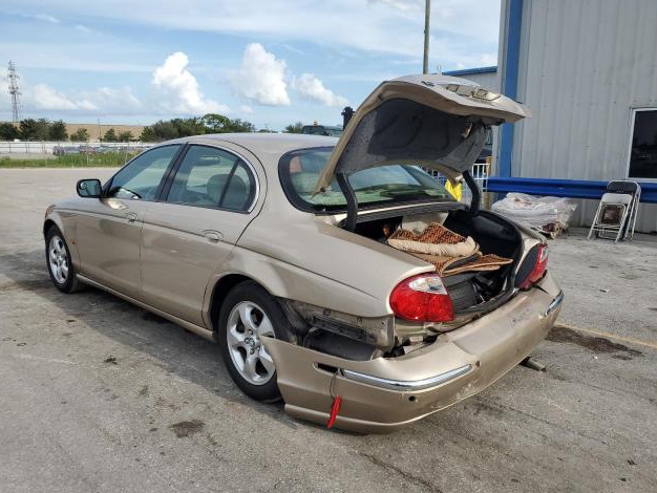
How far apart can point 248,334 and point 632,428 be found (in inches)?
88.0

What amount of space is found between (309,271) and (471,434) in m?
1.26

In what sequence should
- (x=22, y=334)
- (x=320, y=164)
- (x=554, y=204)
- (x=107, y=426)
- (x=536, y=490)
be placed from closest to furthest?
1. (x=536, y=490)
2. (x=107, y=426)
3. (x=320, y=164)
4. (x=22, y=334)
5. (x=554, y=204)

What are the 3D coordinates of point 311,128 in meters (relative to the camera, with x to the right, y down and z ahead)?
(-0.52, -3.56, 16.66)

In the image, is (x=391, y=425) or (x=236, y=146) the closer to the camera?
(x=391, y=425)

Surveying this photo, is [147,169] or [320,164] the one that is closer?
[320,164]

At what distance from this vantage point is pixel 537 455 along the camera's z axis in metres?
2.80

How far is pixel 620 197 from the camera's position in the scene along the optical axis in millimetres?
8784

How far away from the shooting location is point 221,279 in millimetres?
3449

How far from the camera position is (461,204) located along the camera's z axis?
405cm

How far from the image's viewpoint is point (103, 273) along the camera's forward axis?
4735mm

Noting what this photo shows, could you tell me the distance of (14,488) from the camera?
101 inches

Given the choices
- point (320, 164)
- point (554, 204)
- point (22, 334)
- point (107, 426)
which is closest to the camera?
point (107, 426)

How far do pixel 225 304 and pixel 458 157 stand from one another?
6.12 ft

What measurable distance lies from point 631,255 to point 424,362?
20.4 feet

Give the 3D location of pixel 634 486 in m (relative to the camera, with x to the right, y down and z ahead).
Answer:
(1.42, 1.11, 2.57)

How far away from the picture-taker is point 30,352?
13.5 ft

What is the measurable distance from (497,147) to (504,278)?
26.8 ft

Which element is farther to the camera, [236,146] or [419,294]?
[236,146]

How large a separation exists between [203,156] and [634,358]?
11.3 feet

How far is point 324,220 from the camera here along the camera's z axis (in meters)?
3.17

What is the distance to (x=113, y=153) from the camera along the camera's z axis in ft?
153

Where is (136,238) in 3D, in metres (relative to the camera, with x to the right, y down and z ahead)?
(-1.45, -0.06, 4.19)
